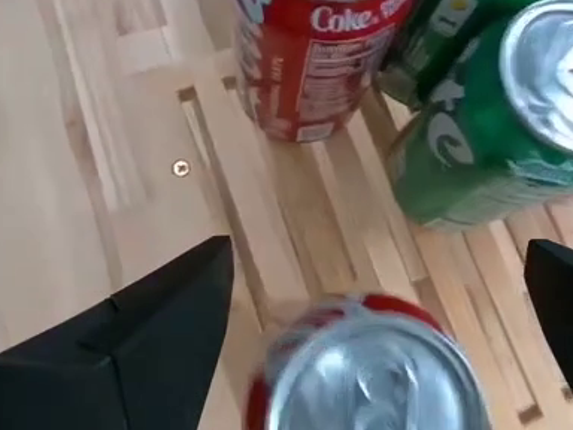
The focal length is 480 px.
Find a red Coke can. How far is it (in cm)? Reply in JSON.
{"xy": [314, 15], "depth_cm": 14.6}
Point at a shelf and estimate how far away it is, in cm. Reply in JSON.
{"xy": [306, 227], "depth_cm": 24.7}
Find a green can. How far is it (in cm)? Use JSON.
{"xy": [539, 106], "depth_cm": 14.0}
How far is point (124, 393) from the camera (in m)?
0.061
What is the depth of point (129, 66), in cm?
42.3
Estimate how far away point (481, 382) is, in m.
0.242
